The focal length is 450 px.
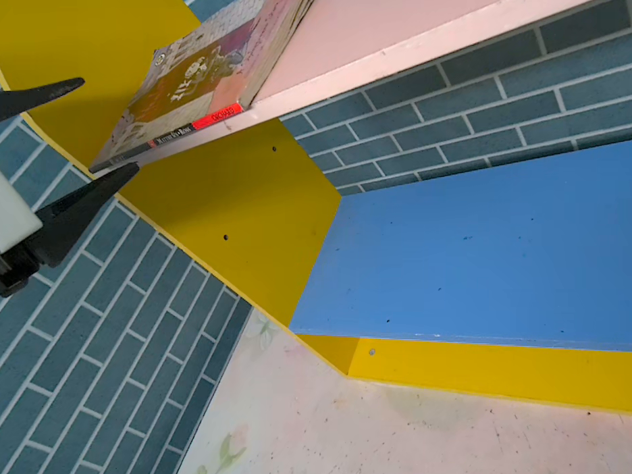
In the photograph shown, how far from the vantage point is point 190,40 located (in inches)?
16.20

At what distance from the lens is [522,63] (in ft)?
1.739

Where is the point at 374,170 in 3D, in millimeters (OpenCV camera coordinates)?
(108, -106, 792)

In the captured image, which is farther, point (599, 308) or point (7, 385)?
point (7, 385)

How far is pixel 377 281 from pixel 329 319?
0.070 meters

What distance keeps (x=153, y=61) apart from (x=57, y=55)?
76mm

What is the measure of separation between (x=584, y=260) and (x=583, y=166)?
0.105 meters

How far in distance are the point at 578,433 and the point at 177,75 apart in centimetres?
48.0

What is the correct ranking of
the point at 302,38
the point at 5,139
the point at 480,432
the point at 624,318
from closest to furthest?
1. the point at 302,38
2. the point at 624,318
3. the point at 480,432
4. the point at 5,139

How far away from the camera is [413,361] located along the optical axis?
583 millimetres

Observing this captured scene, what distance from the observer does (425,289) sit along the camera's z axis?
1.527ft

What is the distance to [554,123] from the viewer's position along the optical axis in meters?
0.570

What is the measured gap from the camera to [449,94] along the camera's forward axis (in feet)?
1.998

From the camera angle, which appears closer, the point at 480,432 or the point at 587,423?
the point at 587,423

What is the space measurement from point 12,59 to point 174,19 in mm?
156

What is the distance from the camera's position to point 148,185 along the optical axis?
1.522ft

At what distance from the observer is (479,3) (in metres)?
0.178

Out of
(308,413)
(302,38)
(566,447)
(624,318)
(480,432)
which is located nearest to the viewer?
(302,38)

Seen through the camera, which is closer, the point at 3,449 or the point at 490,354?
the point at 490,354

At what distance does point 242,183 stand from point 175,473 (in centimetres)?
54.0

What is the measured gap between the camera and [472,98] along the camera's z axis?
0.598 m

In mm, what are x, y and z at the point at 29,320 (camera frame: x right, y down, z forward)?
(-399, 112, 691)

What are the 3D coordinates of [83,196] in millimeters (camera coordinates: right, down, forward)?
(-143, -23, 306)
